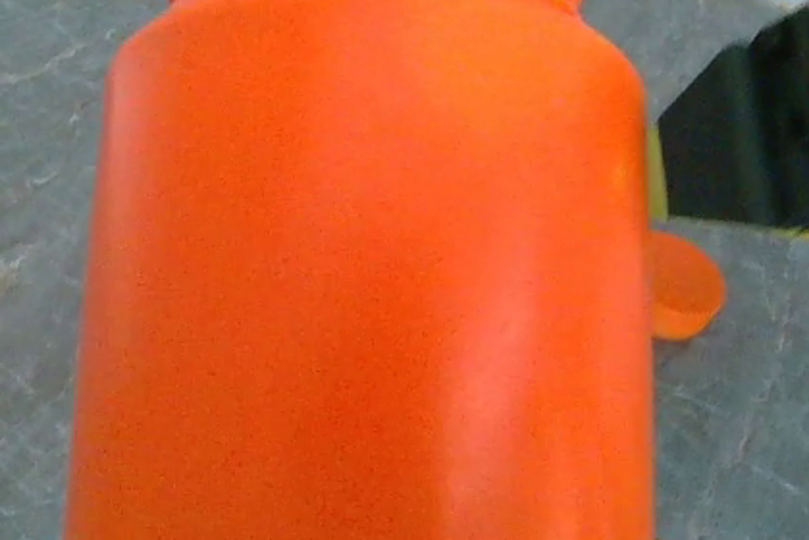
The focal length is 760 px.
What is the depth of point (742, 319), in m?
0.360
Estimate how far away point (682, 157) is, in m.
0.252
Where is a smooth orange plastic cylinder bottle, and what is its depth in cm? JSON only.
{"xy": [357, 531], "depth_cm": 5.2}
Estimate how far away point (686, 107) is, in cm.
25.0
